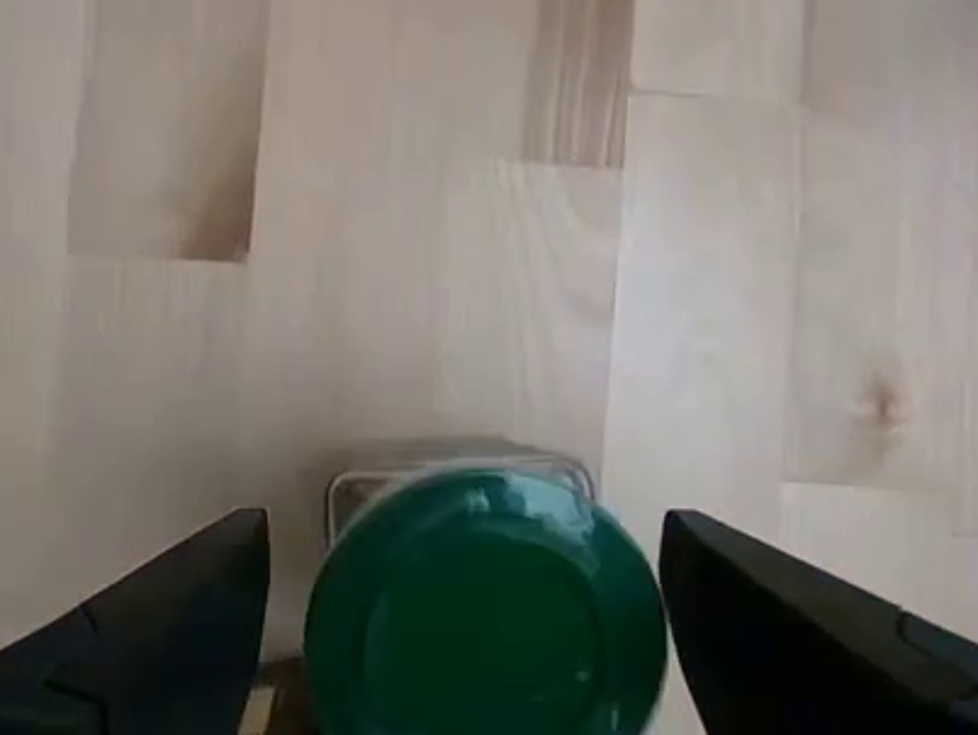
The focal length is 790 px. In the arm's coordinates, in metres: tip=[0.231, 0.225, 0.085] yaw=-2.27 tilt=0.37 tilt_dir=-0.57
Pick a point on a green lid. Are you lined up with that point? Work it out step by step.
Green lid: pixel (487, 633)
Going straight down, the gripper lands at: (464, 536)
Error right in the image ≈ 0.002 m
Error up in the image ≈ -0.010 m
Image right, in the arm's axes = (cos(yaw), sin(yaw)) = (cos(-2.27), sin(-2.27)) = (-0.644, -0.765)
Image up, in the arm's axes = (-sin(yaw), cos(yaw)) = (0.765, -0.644)
Move = error right × image right + error up × image up = 0.002 × (-0.644, -0.765) + (-0.010) × (0.765, -0.644) = (-0.009, 0.005) m
Goal = tip + move = (0.231, 0.225) + (-0.009, 0.005) = (0.222, 0.230) m
Distance to move = √((-0.009)² + 0.005²) = 0.010 m
Lined up (within 0.02 m)? 0.010 < 0.02, so yes
